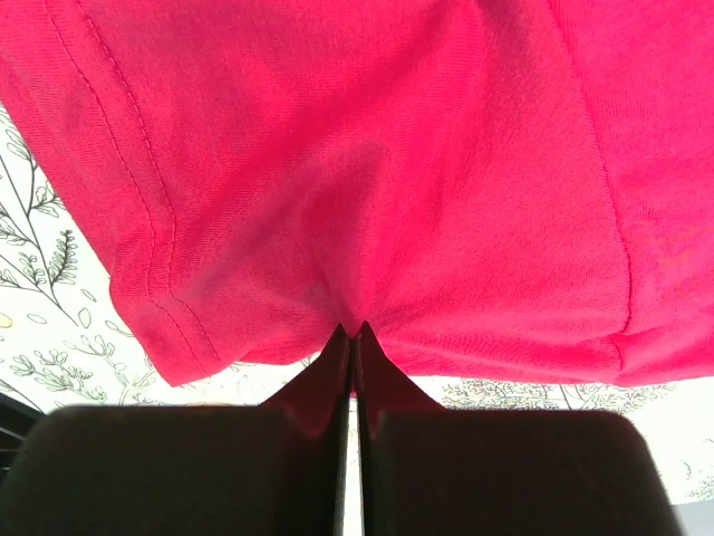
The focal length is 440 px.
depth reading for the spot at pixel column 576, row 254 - 12.0 cm
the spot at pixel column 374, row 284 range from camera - 12.6 cm
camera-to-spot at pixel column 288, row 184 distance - 10.8 cm
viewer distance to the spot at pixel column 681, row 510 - 29.7 cm
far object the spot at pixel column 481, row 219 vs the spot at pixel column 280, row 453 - the spot at pixel column 481, row 219
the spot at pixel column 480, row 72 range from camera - 9.1 cm
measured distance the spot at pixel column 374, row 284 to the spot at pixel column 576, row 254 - 5.6 cm
